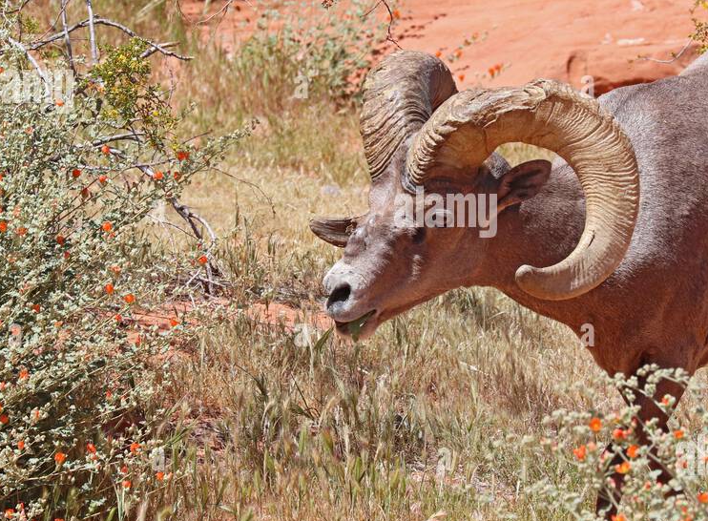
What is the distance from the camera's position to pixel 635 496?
7712mm

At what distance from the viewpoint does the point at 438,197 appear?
10011 mm

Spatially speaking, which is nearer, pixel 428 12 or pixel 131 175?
pixel 131 175

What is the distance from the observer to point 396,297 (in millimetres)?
10001

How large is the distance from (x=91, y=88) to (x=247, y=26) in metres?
20.3

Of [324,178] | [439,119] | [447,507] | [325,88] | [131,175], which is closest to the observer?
[439,119]

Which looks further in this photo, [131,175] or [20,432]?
[131,175]

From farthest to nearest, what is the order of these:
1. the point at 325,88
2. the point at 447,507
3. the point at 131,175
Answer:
the point at 325,88
the point at 131,175
the point at 447,507

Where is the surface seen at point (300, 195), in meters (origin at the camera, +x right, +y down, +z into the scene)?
(-0.44, -0.53, 24.01)

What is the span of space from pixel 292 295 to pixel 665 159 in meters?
7.37

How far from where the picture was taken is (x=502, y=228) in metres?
10.5

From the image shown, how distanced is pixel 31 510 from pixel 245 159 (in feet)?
54.9

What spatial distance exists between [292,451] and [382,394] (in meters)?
1.36

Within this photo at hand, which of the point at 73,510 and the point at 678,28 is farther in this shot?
the point at 678,28

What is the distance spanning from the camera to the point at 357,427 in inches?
549

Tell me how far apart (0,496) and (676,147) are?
2811mm

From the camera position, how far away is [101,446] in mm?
11898

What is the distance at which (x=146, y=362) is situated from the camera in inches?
501

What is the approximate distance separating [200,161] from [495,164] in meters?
4.69

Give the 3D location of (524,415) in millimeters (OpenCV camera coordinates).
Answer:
(876, 798, 15106)

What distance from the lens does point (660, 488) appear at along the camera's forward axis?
7507 millimetres

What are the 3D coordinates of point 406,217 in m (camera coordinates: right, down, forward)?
(0.18, -0.15, 9.96)

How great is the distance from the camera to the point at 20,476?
10.6 meters
